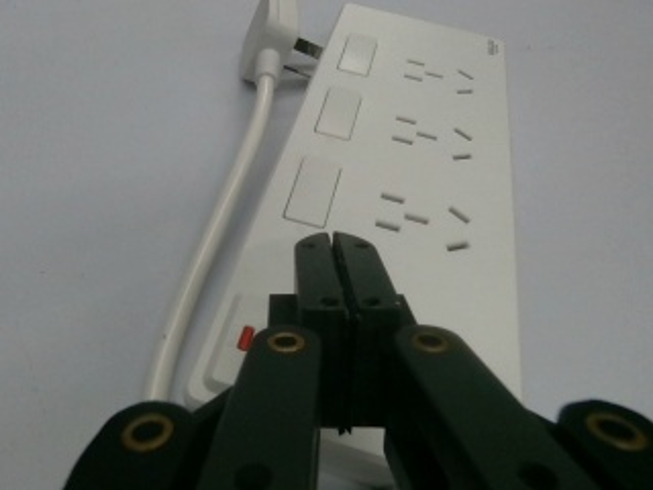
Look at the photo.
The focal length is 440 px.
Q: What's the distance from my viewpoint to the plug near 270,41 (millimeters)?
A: It's roughly 199 mm from the lens.
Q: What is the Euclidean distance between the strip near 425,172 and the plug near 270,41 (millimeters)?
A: Roughly 96 mm.
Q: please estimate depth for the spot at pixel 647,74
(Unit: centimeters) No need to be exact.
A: Its depth is about 29 cm.
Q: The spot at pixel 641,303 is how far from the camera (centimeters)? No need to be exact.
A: 18 cm, roughly.
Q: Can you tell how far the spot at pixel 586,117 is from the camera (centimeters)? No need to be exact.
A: 25 cm.
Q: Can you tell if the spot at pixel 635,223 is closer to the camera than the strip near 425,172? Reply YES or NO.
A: NO.
